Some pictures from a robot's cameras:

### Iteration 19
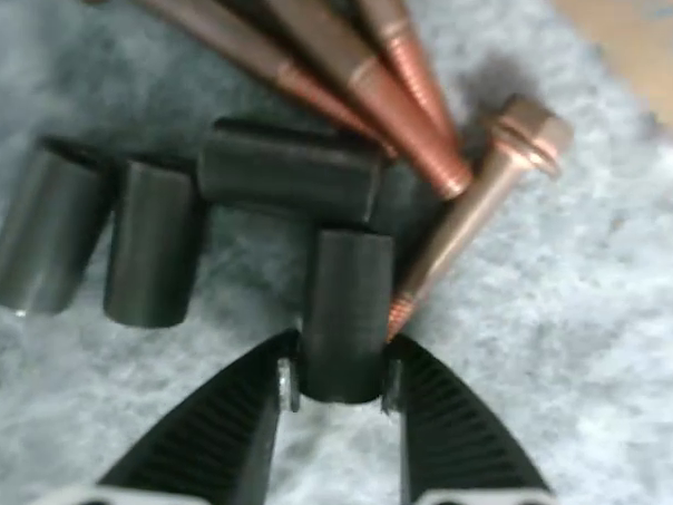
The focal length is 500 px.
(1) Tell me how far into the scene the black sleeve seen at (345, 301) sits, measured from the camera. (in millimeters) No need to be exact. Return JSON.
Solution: {"answer_mm": 96}
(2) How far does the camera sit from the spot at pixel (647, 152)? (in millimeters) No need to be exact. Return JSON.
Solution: {"answer_mm": 108}
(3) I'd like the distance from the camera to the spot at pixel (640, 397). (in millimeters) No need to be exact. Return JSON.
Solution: {"answer_mm": 123}
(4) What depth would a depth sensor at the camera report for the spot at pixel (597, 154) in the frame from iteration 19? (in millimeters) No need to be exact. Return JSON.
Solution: {"answer_mm": 109}

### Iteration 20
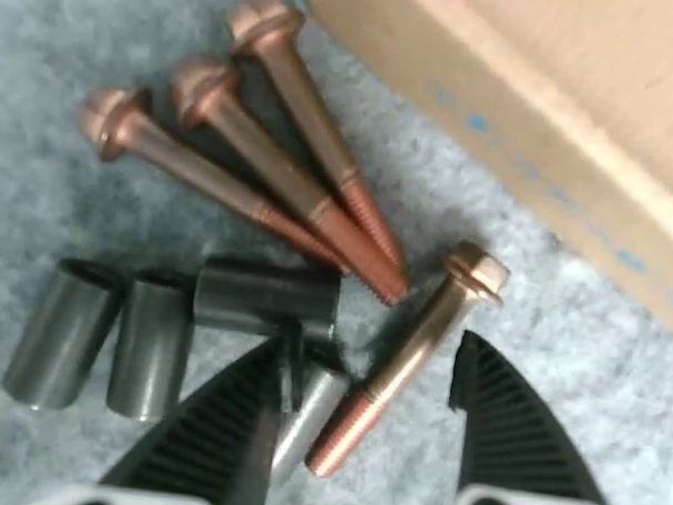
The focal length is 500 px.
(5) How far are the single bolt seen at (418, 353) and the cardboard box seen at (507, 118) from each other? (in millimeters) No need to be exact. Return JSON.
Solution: {"answer_mm": 63}
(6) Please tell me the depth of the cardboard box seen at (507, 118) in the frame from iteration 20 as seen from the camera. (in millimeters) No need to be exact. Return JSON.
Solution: {"answer_mm": 91}
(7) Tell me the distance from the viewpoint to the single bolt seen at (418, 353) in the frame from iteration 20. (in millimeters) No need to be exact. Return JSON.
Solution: {"answer_mm": 128}
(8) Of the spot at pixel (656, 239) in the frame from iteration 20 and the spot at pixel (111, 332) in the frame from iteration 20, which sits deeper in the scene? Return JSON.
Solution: {"answer": "spot at pixel (111, 332) in the frame from iteration 20"}
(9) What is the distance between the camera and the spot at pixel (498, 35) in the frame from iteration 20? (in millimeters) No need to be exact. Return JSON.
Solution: {"answer_mm": 79}
